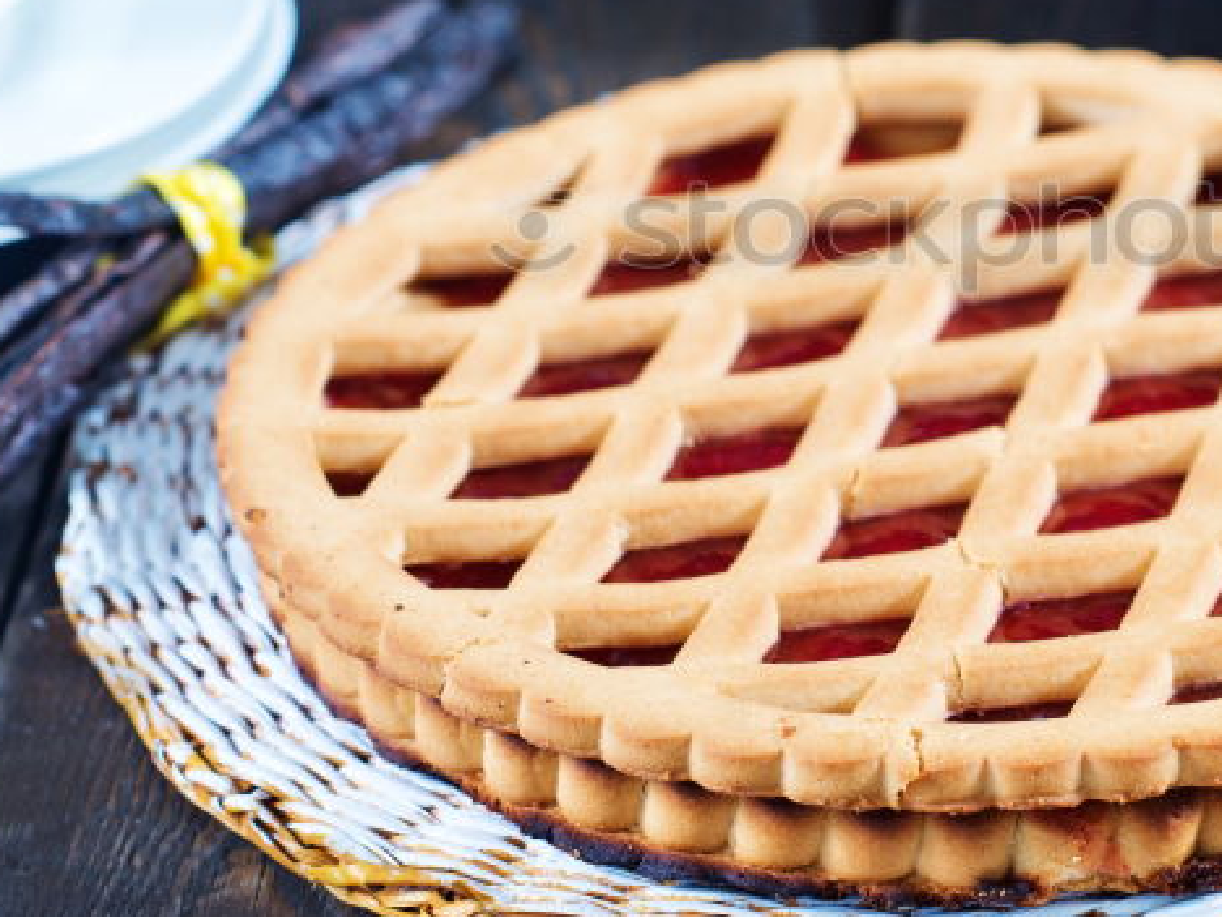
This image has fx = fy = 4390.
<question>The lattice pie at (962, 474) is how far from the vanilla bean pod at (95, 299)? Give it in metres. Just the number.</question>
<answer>0.160</answer>
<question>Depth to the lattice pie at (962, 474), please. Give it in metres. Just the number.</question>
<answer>0.723</answer>
